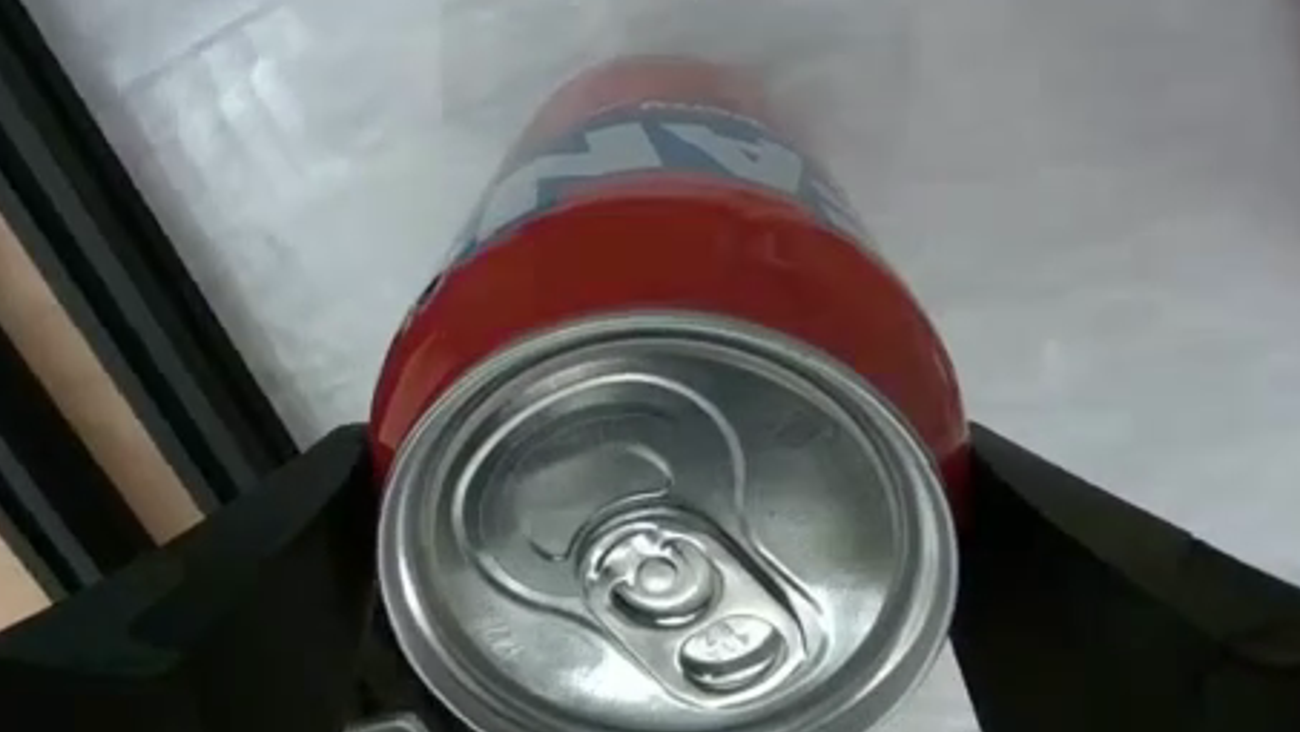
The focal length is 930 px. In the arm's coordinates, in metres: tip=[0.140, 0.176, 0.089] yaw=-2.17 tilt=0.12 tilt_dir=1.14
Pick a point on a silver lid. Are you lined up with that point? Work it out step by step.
Silver lid: at (670, 535)
Going straight down, the gripper lands at: (628, 464)
Gap right in the picture ≈ 0.004 m
Gap up in the picture ≈ 0.008 m, ignoring height (the point only appears below the landing spot because of the viewpoint)
Picture right, in the arm's axes = (cos(yaw), sin(yaw)) = (cos(-2.17), sin(-2.17)) = (-0.564, -0.826)
Picture up, in the arm's axes = (-sin(yaw), cos(yaw)) = (0.826, -0.564)
Move = gap right · picture right + gap up · picture up = 0.004 · (-0.564, -0.826) + 0.008 · (0.826, -0.564) = (0.004, -0.008) m
Goal = tip + move = (0.140, 0.176) + (0.004, -0.008) = (0.144, 0.168) m
Length of the move = √(0.004² + (-0.008)²) = 0.009 m
Lined up (within 0.02 m)? 0.009 < 0.02, so yes
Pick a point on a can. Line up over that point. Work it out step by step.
Can: at (670, 426)
Going straight down, the gripper lands at: (628, 464)
Gap right in the picture ≈ 0.004 m
Gap up in the picture ≈ 0.017 m
Picture right, in the arm's axes = (cos(yaw), sin(yaw)) = (cos(-2.17), sin(-2.17)) = (-0.564, -0.826)
Picture up, in the arm's axes = (-sin(yaw), cos(yaw)) = (0.826, -0.564)
Move = gap right · picture right + gap up · picture up = 0.004 · (-0.564, -0.826) + 0.017 · (0.826, -0.564) = (0.012, -0.013) m
Goal = tip + move = (0.140, 0.176) + (0.012, -0.013) = (0.152, 0.163) m
Length of the move = √(0.012² + (-0.013)²) = 0.018 m
Lined up already (within 0.02 m)? 0.018 < 0.02, so yes
